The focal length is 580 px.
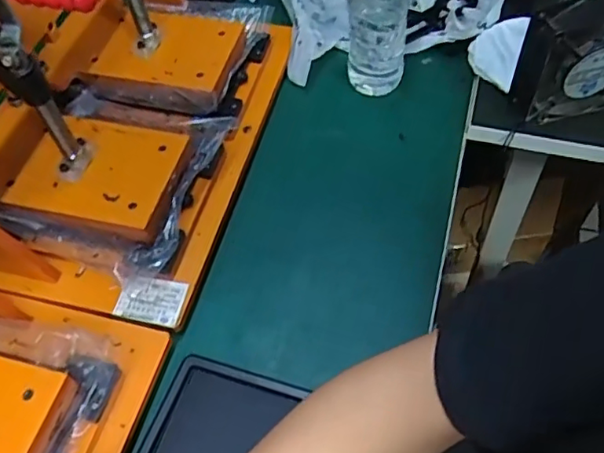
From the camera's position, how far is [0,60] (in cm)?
40.9

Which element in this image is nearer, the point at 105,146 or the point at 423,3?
the point at 105,146

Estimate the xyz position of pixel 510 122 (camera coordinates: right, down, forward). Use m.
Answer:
(0.209, -0.105, 0.567)

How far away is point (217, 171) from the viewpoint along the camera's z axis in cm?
55.2

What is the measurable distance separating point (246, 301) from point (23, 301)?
0.181 metres

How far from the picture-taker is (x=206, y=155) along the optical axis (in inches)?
20.59

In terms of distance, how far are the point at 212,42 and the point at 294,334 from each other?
308 millimetres

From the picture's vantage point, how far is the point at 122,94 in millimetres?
590

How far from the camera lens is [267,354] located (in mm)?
479

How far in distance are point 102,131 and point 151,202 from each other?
0.101 metres

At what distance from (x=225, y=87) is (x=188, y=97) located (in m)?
0.038

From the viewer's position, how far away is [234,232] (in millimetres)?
551

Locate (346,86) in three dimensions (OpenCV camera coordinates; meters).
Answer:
(0.049, -0.154, 0.627)

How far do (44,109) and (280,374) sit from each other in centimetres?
28.0

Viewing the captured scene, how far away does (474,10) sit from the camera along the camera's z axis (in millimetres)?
633

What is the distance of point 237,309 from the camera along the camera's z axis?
49.9cm

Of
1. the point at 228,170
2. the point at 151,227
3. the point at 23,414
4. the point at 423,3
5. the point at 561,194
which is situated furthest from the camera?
the point at 561,194

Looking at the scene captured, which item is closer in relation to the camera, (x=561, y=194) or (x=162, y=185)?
(x=162, y=185)

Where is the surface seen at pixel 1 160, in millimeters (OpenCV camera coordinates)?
(-267, -59, 526)

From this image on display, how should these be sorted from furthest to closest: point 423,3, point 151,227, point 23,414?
point 423,3 → point 151,227 → point 23,414

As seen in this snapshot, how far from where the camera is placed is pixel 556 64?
1.719 feet

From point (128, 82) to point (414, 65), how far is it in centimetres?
30.7

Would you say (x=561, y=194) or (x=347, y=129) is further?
(x=561, y=194)
